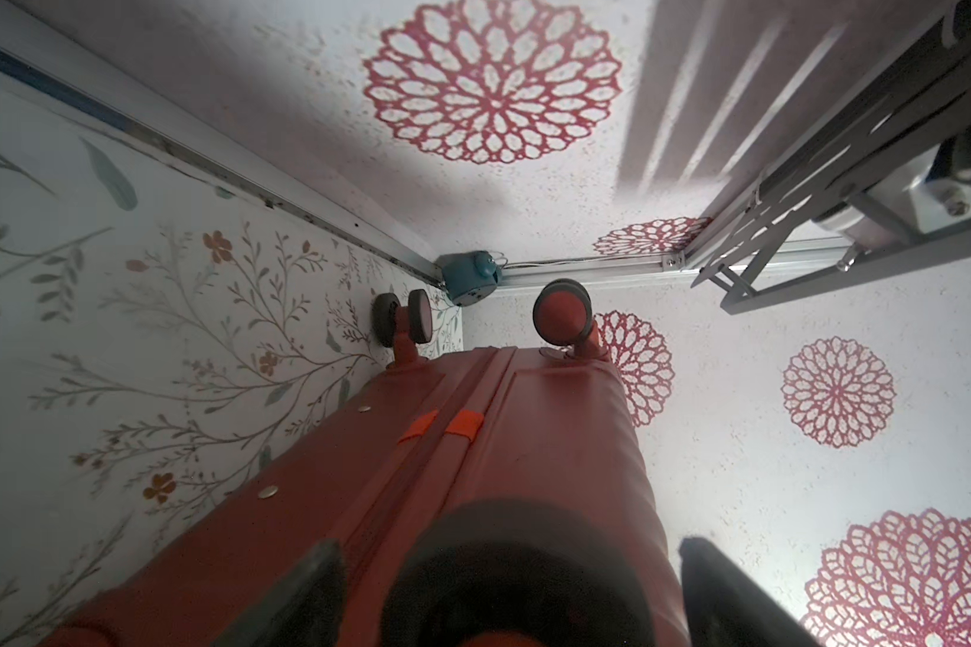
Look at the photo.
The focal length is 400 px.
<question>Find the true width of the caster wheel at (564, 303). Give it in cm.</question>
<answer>roughly 5.7 cm</answer>
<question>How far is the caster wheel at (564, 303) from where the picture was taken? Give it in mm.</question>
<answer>roughly 386 mm</answer>
